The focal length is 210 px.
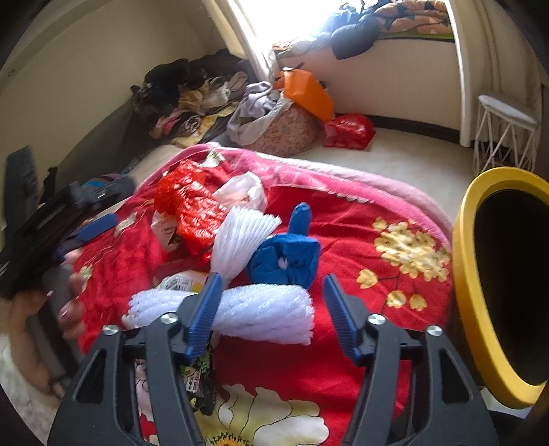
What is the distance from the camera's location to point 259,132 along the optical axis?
127.3cm

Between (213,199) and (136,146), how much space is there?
6.604 feet

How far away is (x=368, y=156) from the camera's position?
1101 mm

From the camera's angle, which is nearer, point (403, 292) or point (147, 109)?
point (403, 292)

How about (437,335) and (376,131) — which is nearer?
(437,335)

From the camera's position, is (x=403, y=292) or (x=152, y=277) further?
(x=152, y=277)

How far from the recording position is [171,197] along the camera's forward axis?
0.733 ft

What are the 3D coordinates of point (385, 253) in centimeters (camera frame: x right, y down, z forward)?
(10.2, 2.6, 17.1)

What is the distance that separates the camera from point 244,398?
125 mm

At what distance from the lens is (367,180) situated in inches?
10.22

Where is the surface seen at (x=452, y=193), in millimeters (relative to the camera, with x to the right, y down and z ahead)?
(826, -146, 698)

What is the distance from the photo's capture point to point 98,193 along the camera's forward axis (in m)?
0.12

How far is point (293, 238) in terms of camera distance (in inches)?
6.89

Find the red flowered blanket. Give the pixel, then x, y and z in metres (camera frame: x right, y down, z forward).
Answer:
(360,240), at (0.086, 0.015, 0.195)

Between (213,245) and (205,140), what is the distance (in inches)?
61.10

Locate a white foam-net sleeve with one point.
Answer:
[261,310]

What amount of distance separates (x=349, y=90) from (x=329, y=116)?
25.4 centimetres

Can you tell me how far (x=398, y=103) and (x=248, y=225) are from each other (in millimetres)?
1418

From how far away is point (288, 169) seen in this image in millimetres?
316
